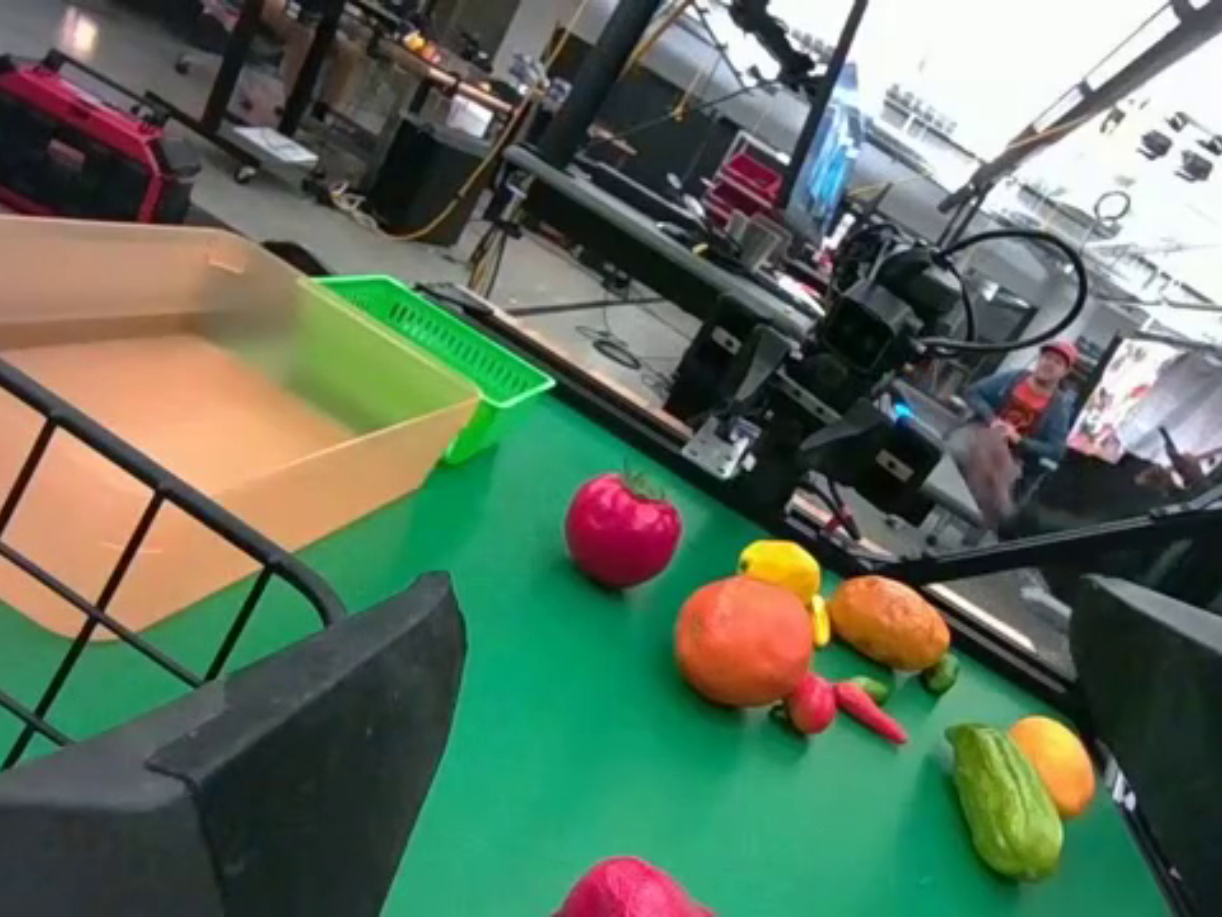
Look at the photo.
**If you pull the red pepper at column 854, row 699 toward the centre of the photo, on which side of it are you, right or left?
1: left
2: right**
1

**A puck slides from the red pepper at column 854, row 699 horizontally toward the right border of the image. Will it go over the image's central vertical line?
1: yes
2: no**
2

